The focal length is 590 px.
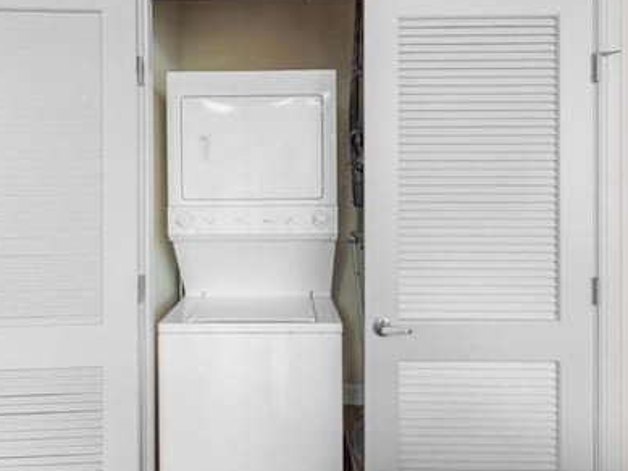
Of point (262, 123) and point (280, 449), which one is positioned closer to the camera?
point (280, 449)

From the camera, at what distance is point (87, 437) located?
77.8 inches

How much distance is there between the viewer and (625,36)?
2103 mm

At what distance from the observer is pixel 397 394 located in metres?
2.12

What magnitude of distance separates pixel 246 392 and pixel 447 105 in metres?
1.24

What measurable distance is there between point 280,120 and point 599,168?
4.16 feet

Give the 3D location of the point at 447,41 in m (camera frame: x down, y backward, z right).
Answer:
(-0.67, -2.03, 0.46)

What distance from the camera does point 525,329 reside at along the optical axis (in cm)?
211

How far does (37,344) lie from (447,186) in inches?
58.0

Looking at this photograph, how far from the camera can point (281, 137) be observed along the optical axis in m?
2.60

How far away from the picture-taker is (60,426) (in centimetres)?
196

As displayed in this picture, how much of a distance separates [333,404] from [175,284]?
1052 mm

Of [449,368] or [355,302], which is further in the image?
[355,302]

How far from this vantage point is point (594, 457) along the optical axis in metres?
2.15

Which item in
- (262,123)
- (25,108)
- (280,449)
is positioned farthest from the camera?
(262,123)

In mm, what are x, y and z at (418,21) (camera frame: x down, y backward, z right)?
(-737, -2019, 359)

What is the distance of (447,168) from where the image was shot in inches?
81.3

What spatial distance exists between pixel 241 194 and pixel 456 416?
4.07 feet

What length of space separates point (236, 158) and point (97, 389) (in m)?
1.13

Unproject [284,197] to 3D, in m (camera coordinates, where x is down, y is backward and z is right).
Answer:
(-0.17, -2.63, -0.13)

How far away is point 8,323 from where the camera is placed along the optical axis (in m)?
1.90

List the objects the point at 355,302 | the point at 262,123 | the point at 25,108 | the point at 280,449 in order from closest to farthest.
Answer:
the point at 25,108, the point at 280,449, the point at 262,123, the point at 355,302
